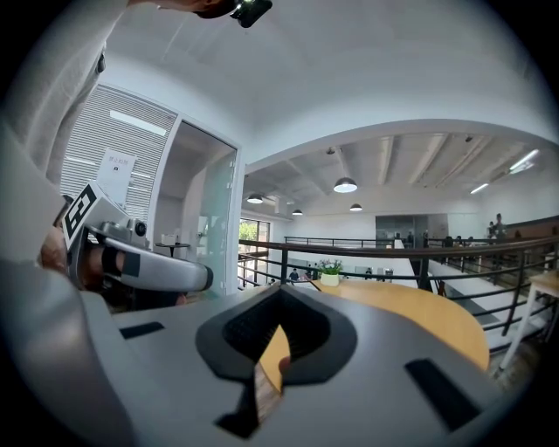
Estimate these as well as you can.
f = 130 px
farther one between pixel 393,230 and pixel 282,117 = Pixel 393,230
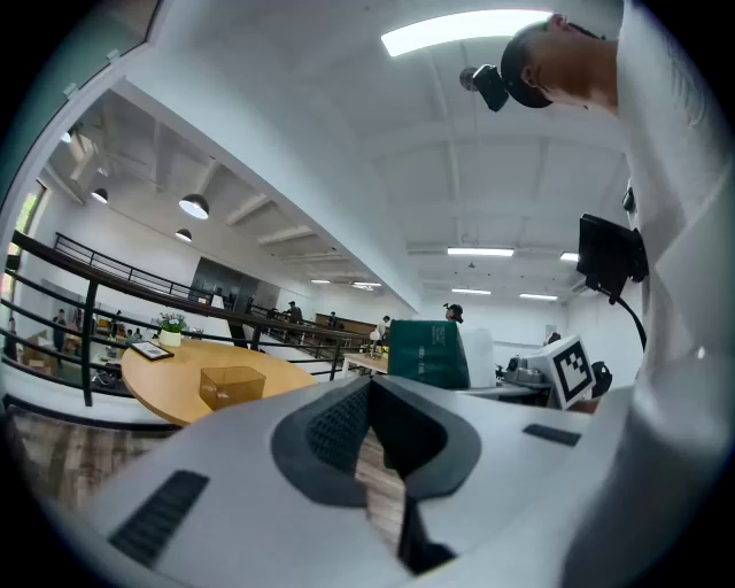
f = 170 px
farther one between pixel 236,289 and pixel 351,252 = Pixel 236,289
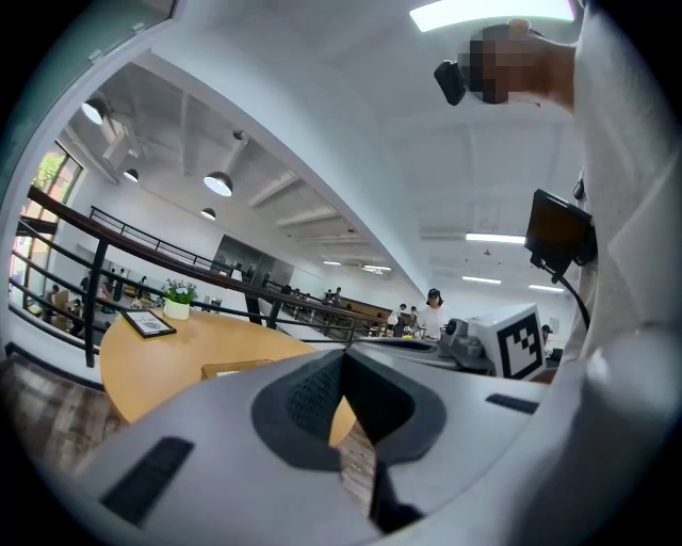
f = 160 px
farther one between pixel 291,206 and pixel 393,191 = Pixel 291,206
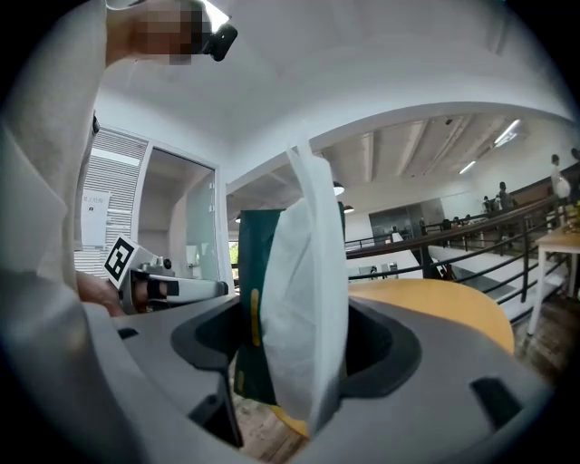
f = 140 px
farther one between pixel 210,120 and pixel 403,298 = Pixel 210,120
